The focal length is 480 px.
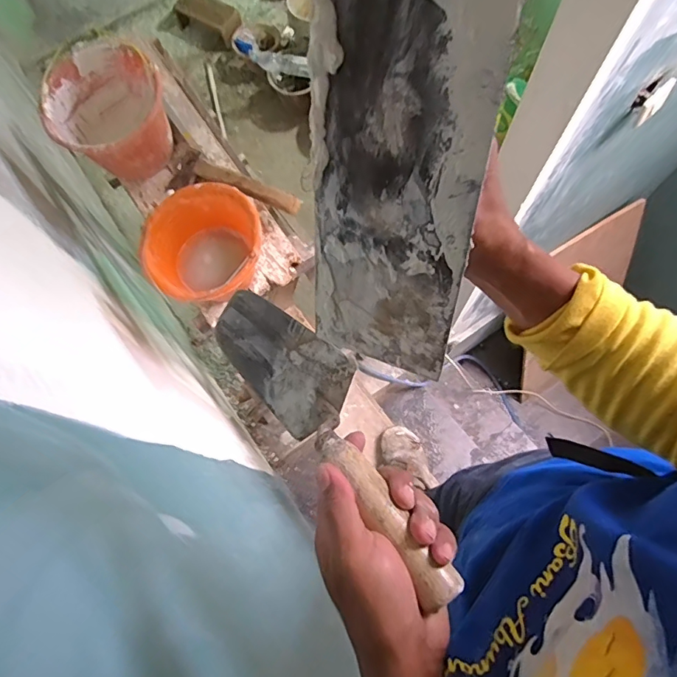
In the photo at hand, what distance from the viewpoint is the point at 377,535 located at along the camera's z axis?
32.1 cm

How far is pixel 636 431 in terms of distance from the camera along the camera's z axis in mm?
392

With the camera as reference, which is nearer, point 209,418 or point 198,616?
point 198,616

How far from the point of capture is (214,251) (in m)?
1.106

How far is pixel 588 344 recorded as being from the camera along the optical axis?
36.8 centimetres

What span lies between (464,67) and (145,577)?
534mm

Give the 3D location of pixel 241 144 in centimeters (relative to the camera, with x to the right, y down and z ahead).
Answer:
(-52.4, -104.6, 262.0)

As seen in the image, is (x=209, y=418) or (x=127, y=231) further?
(x=127, y=231)

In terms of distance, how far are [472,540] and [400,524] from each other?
0.613ft

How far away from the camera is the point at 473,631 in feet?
1.138

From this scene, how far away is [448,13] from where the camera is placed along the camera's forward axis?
231mm

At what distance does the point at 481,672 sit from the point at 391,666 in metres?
0.067

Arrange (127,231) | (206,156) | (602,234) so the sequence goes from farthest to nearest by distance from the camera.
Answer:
(127,231)
(602,234)
(206,156)

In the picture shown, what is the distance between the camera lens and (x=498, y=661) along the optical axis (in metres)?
0.306

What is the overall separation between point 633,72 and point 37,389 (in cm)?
109.0

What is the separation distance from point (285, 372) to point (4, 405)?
0.888ft

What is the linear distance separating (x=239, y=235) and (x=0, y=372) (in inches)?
27.25

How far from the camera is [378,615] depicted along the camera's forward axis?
29.2 cm

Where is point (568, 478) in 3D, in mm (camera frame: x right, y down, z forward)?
(231, 141, 488)

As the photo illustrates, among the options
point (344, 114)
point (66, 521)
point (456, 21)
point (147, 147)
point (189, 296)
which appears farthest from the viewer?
point (147, 147)

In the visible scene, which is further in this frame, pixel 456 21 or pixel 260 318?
pixel 260 318

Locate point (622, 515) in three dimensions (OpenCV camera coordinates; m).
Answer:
(0.171, 0.107, 0.292)

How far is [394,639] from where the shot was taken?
291 mm
